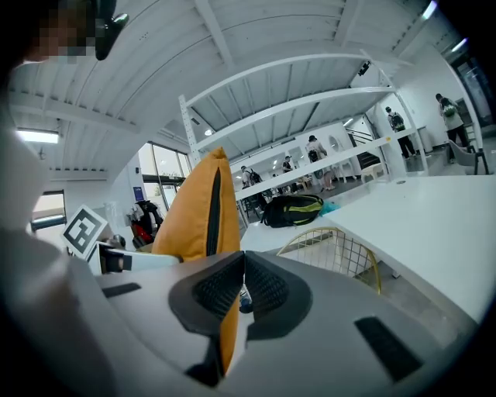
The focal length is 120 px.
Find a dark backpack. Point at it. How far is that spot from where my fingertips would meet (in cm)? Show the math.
Where the fingertips would meet: pixel (240, 250), depth ≈ 10.7 cm
Dark backpack: pixel (284, 211), depth ≈ 79.9 cm
Forward = object depth - fingertip depth = 79.9 - 10.7 = 69.2 cm
Right of the fingertips ≈ 26.7 cm
Down from the fingertips ≈ 6.2 cm
Total distance = sqrt(forward^2 + right^2 + down^2) = sqrt(69.2^2 + 26.7^2 + 6.2^2) = 74.4 cm
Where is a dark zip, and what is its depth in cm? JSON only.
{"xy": [214, 215], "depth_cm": 15.1}
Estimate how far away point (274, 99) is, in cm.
100.8
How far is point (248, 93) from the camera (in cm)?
83.2
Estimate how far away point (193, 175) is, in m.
0.171
